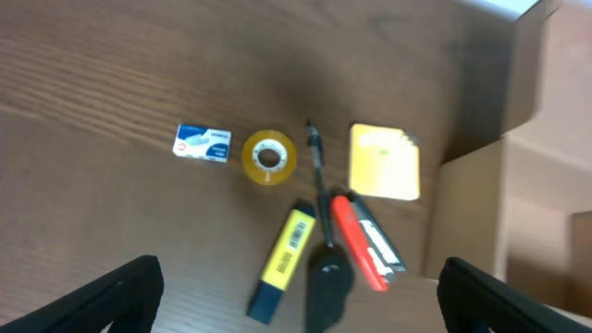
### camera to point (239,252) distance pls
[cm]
29.6 cm from the camera.

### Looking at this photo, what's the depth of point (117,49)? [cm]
Around 32.4 cm.

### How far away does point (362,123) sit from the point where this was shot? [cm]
It's about 36.0 cm away.

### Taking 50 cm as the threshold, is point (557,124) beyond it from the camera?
no

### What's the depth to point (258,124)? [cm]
Somewhere near 33.4 cm.

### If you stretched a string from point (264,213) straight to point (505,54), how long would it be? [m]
Roughly 0.420 m in a straight line.

